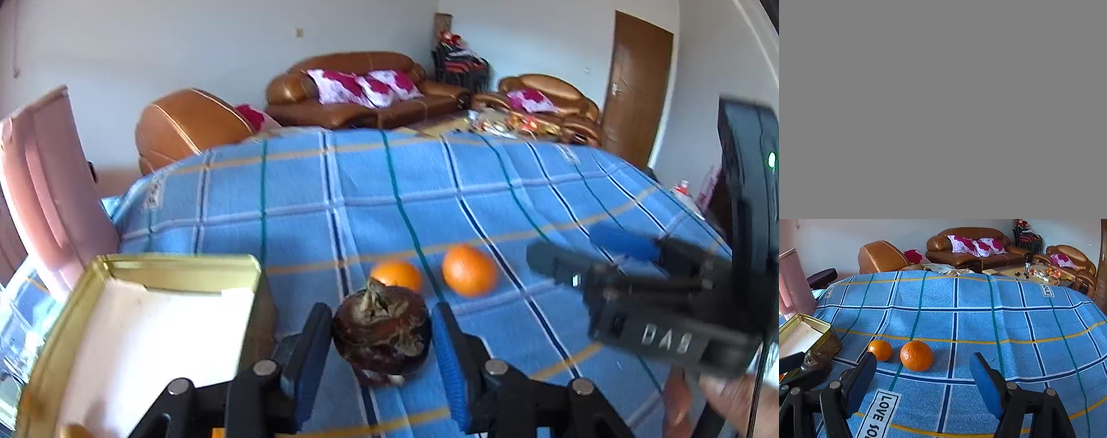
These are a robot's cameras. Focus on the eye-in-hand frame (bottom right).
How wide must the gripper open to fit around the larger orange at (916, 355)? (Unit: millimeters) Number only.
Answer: 48
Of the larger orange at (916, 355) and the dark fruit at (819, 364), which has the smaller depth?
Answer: dark fruit
